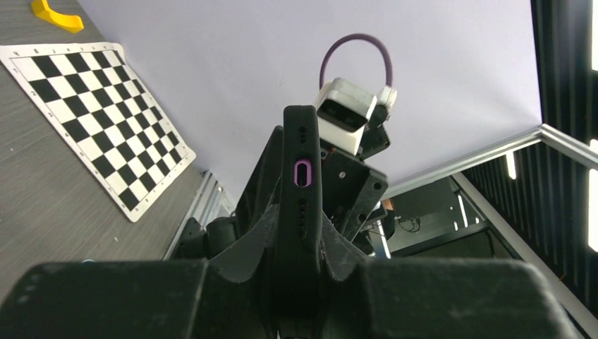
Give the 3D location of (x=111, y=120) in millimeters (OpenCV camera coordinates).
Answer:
(-378, -100, 609)

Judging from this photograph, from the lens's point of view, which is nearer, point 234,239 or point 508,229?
point 234,239

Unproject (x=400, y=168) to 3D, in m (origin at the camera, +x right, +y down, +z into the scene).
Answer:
(0.307, -0.005, 0.917)

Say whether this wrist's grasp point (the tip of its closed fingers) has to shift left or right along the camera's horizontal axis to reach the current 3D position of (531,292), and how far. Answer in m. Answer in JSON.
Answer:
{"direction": "right", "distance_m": 0.028}

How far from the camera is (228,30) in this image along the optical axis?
2.382ft

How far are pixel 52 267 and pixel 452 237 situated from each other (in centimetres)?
555.4

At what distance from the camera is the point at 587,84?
2130 millimetres

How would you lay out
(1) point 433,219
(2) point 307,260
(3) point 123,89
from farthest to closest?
1. (1) point 433,219
2. (3) point 123,89
3. (2) point 307,260

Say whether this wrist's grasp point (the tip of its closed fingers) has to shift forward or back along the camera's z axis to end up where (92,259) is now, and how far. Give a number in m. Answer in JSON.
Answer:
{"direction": "forward", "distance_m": 0.309}

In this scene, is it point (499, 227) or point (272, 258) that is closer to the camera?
point (272, 258)

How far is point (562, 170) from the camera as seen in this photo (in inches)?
111.57

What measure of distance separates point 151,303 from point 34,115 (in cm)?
59.0

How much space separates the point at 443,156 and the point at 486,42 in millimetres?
318

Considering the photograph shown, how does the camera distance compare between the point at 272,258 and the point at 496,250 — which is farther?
the point at 496,250

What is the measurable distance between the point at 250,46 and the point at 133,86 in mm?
297

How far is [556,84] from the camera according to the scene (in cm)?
241.3

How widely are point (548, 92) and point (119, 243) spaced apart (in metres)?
3.217

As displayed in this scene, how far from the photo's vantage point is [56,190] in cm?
45.0

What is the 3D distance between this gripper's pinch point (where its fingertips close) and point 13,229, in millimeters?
426

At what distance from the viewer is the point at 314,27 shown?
0.723 m

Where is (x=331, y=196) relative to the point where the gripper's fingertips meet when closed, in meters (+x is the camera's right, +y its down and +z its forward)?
(0.035, 0.007, 0.148)

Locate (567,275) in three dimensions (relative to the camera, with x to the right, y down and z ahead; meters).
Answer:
(2.960, 1.155, 3.322)

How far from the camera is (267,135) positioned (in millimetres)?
860

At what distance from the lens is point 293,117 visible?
11.5cm

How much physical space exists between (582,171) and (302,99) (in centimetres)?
302.6

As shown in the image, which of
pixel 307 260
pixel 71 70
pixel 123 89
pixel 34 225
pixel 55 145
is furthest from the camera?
pixel 123 89

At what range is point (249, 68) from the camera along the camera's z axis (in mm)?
769
